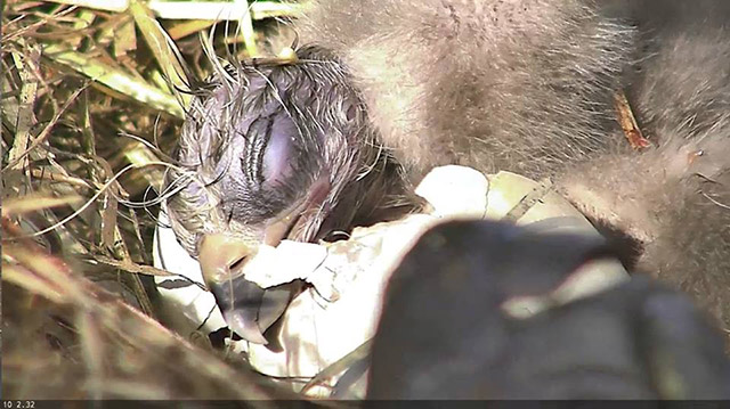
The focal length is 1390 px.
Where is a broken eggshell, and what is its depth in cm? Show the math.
Pixel: (371, 271)
Opposite edges: (189, 326), (580, 213)
Size in pixels = sqrt((580 - 189)^2 + (326 - 213)^2) = 407 px
True size ≈ 6.4 cm
Distance from the camera = focal length * true size / size in pixels = 1390 * 6.4 / 407 = 21.9 cm
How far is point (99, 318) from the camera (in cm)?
20.1
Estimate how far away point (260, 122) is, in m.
0.234
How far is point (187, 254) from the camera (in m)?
0.235
